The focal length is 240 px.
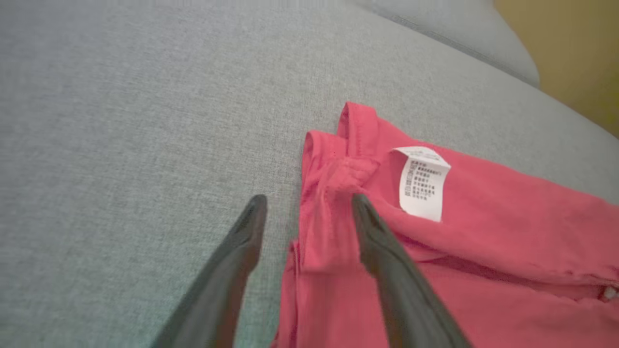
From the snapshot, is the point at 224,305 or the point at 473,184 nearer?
the point at 224,305

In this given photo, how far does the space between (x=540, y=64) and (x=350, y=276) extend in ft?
2.962

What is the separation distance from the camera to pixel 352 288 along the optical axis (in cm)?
11.7

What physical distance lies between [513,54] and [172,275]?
793 millimetres

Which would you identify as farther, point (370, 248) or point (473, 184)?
point (473, 184)

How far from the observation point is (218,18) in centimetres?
19.4

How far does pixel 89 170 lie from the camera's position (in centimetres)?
11.2

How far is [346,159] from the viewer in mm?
124

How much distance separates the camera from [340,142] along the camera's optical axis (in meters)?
0.146

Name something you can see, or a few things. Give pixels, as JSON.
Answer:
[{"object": "red hem", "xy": [329, 231]}]

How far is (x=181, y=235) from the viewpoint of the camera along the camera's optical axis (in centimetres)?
11.3

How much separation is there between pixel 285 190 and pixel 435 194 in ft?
0.273

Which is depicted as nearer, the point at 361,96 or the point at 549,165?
the point at 361,96

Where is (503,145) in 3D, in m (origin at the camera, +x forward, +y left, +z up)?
(0.224, -0.189, 0.038)

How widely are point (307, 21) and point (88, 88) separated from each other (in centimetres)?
19.3

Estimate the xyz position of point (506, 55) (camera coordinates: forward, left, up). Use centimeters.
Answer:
(53.0, -46.2, 30.4)

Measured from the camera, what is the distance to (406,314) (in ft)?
0.202

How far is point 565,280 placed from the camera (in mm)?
154
